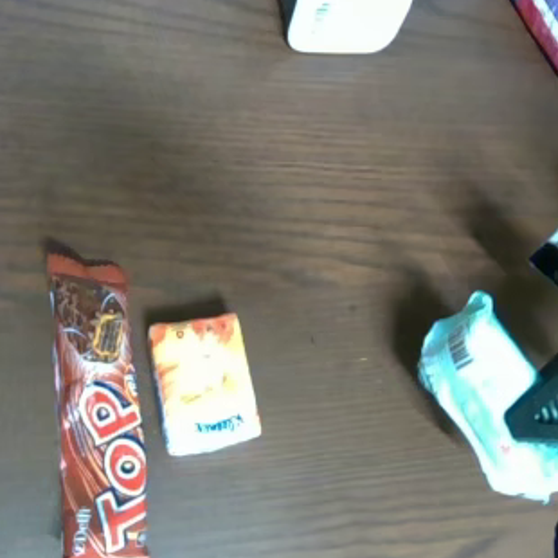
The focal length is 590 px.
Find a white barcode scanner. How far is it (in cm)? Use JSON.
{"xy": [341, 20], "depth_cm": 42.2}
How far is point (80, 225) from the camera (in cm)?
36.8
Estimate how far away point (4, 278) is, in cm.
34.8
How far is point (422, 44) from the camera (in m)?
0.48
